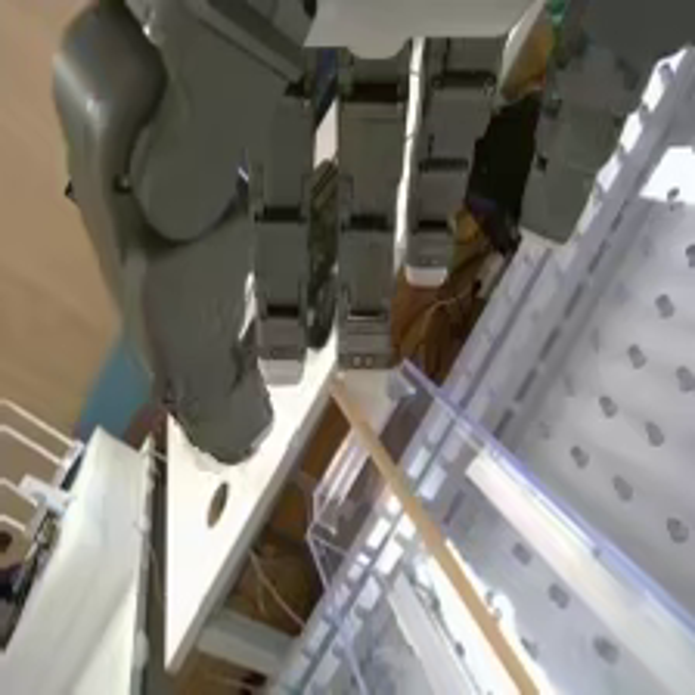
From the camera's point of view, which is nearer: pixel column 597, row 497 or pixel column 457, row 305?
pixel column 597, row 497
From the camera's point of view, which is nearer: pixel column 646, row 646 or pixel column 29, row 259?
pixel column 646, row 646
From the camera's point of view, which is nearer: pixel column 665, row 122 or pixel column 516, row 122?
pixel column 665, row 122
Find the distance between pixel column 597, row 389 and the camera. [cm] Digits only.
23.3
